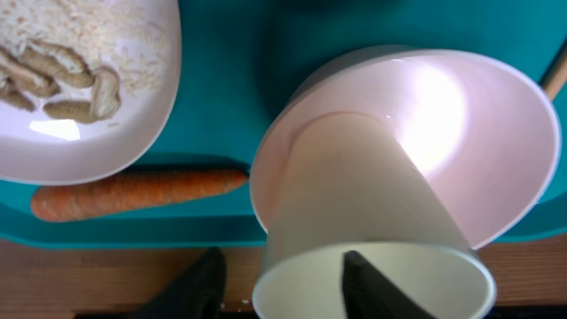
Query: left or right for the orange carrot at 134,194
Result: Left.
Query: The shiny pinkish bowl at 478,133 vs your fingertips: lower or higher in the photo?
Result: Higher.
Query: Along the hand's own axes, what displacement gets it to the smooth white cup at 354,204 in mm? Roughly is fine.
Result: 22mm to the right / 24mm up / 1mm back.
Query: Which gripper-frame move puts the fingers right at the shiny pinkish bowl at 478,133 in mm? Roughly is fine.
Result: 91mm to the right / 25mm up / 54mm forward.
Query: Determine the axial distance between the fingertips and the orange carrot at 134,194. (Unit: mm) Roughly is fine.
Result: About 68mm.
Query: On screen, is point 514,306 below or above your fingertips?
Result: Below.
